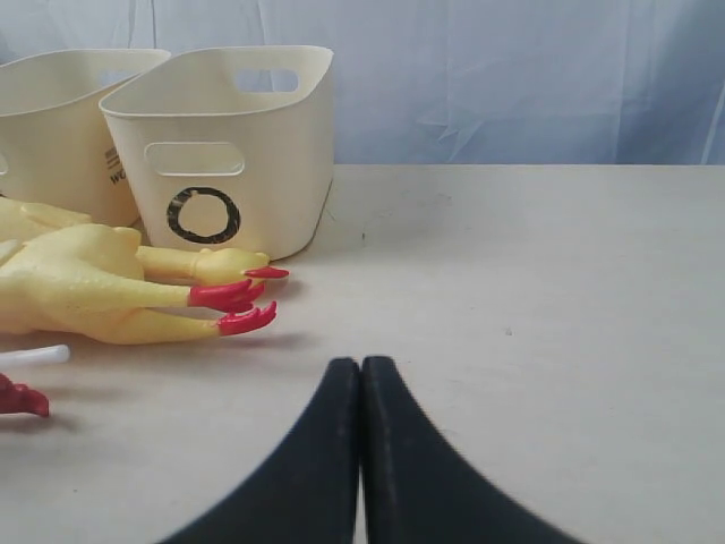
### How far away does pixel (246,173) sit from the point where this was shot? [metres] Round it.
About 0.46m.

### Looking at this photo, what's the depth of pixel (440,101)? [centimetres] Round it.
Its depth is about 78cm.

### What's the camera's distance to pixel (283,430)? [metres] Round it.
Maybe 0.35m.

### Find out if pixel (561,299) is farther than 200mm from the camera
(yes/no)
yes

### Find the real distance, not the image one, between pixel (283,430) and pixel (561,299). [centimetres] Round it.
The distance is about 24cm.

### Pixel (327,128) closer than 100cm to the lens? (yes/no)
yes

